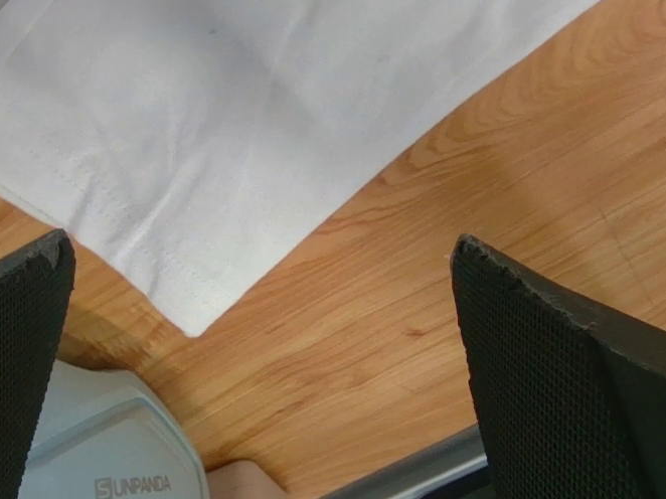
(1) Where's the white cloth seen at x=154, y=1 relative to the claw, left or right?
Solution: Left
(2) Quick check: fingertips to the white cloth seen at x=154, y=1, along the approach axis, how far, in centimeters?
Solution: About 6.7 cm
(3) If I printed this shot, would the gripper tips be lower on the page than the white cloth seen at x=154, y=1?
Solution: Yes
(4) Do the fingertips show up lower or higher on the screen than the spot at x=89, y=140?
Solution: Lower
